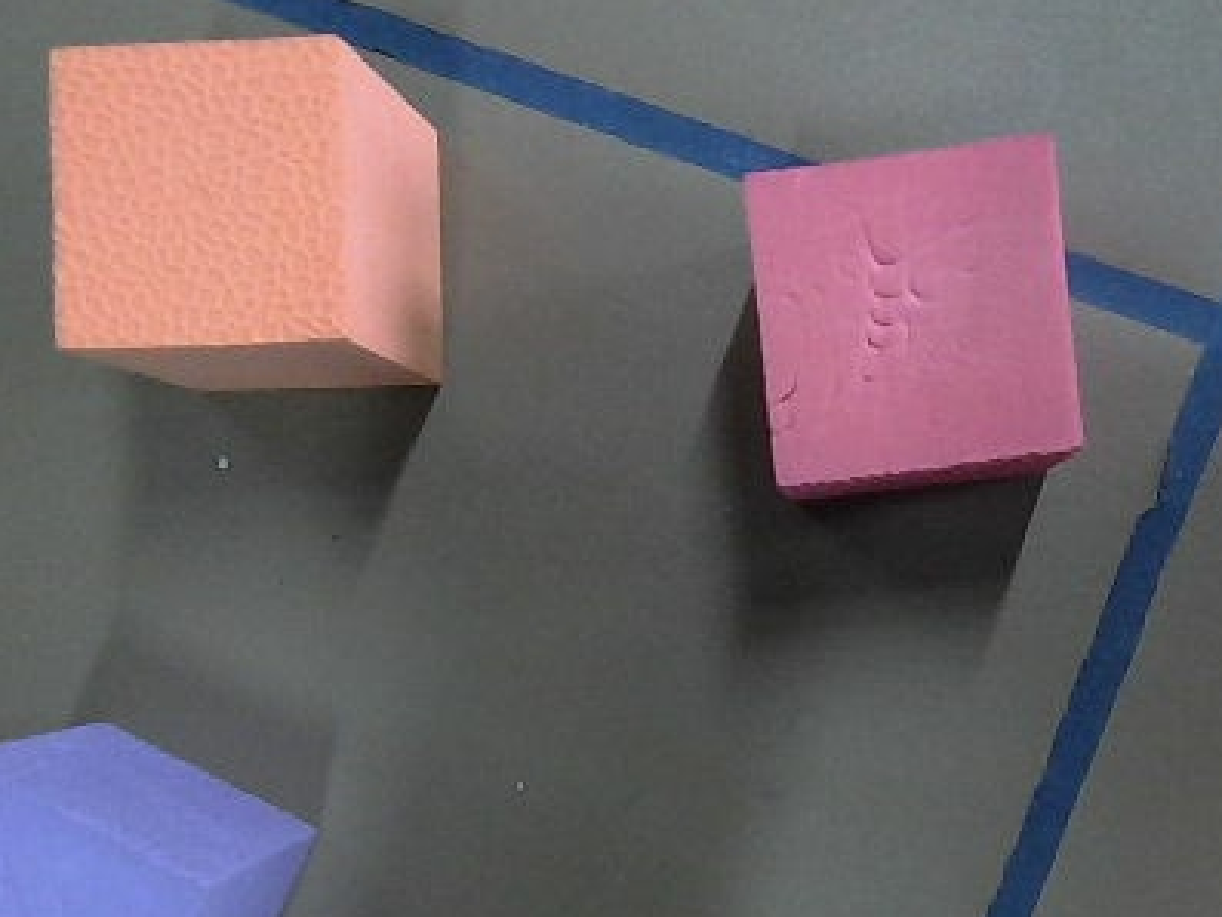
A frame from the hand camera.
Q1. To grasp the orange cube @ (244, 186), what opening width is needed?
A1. approx. 3.2 inches

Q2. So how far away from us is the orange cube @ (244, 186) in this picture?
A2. approx. 11.0 inches

